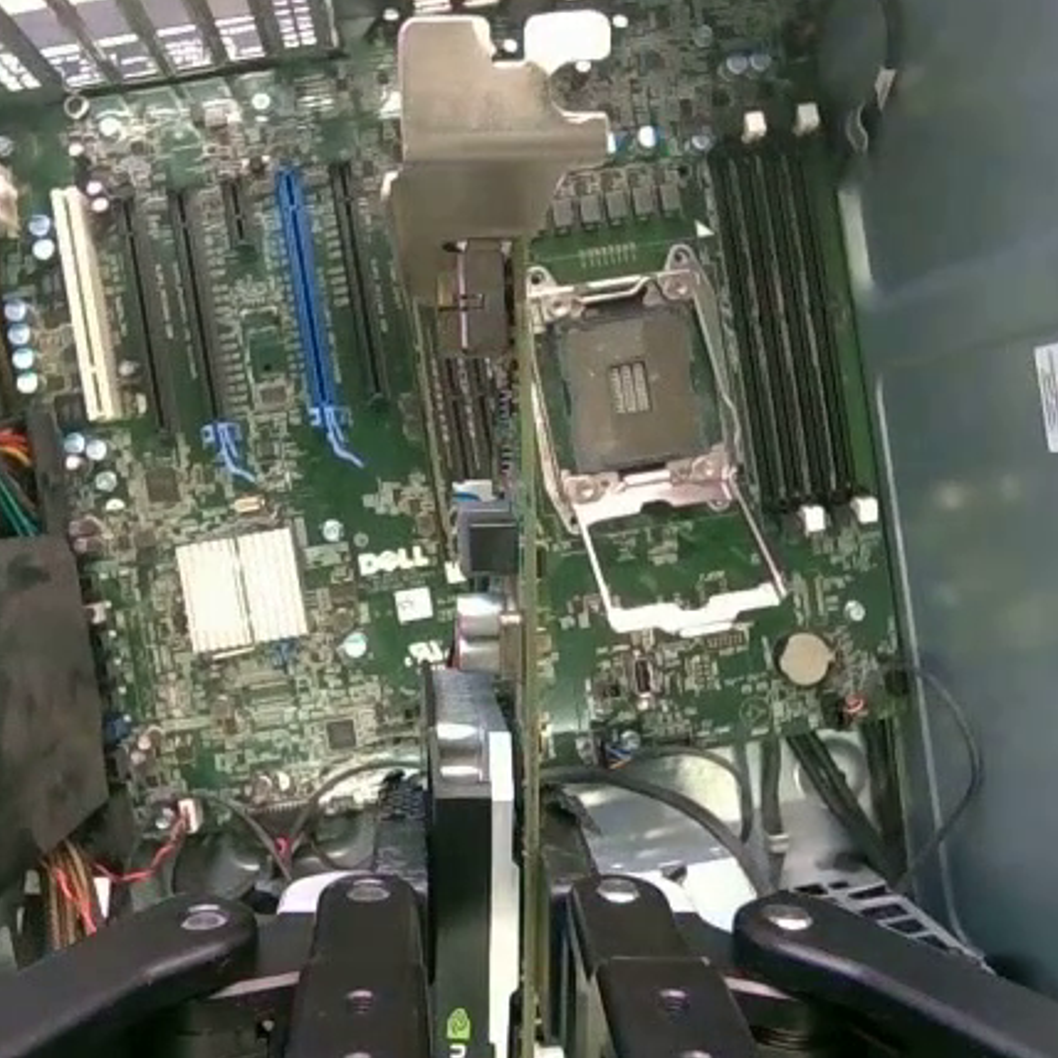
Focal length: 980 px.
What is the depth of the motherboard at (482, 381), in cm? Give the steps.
Actual size ≈ 30.8 cm
Edge pixels: (56, 454), (850, 320)
Size in pixels = sqrt((850 - 56)^2 + (454 - 320)^2) = 805 px
Depth = focal length * actual size / size in pixels = 980 * 30.8 / 805 = 37.5 cm
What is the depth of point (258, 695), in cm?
37.6
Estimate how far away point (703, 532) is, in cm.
37.7
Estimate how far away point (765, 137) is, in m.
0.367
